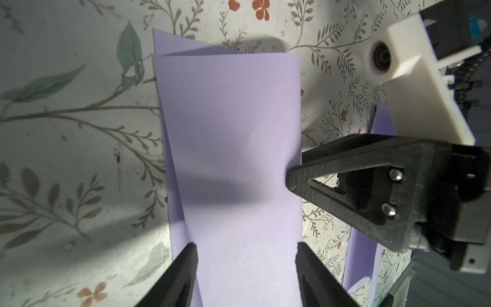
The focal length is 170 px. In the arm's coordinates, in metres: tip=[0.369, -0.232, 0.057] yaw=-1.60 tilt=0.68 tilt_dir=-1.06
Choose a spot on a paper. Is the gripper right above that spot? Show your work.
Paper: pixel (231, 119)
Spot straight below the gripper: (220, 225)
Gap right in the image ≈ 0.008 m
Gap up in the image ≈ 0.067 m
Image right, in the arm's axes = (cos(yaw), sin(yaw)) = (cos(-1.60), sin(-1.60)) = (-0.029, -1.000)
Image up, in the arm's axes = (-sin(yaw), cos(yaw)) = (1.000, -0.029)
Move = gap right × image right + gap up × image up = 0.008 × (-0.029, -1.000) + 0.067 × (1.000, -0.029) = (0.067, -0.010) m
New position = tip + move = (0.369, -0.232) + (0.067, -0.010) = (0.436, -0.242) m
Length of the move = √(0.067² + (-0.010)²) = 0.068 m
Lined up (within 0.02 m)? 0.068 ≥ 0.02, so no
